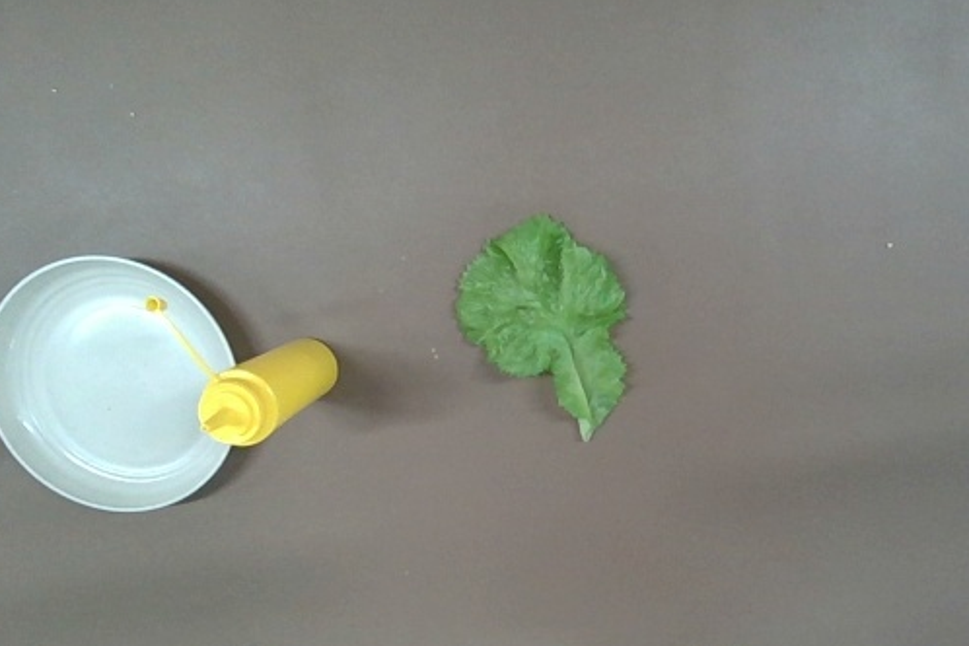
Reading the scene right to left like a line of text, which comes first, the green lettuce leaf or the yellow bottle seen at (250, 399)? The green lettuce leaf.
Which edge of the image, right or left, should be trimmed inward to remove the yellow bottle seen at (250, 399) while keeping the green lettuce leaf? Left.
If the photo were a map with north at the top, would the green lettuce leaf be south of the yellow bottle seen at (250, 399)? No.
